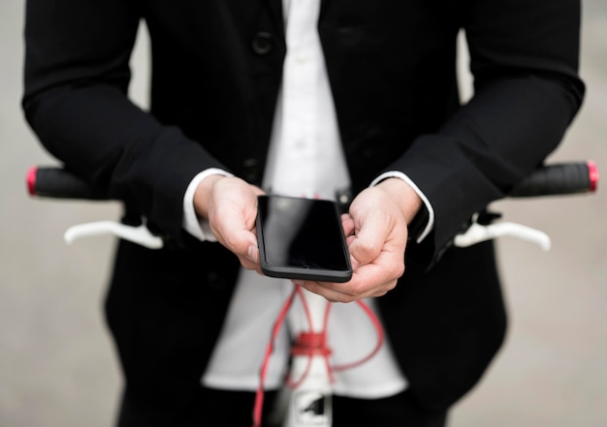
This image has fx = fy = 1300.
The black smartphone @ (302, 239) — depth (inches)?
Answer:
46.8 in.
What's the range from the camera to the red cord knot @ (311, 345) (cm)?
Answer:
136.8 cm.
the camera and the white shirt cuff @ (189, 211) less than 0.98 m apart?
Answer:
No.
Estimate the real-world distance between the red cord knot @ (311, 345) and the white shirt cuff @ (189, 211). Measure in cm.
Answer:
20.5 cm.
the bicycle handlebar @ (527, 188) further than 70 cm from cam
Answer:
Yes.
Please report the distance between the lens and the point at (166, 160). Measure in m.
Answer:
1.292 m.
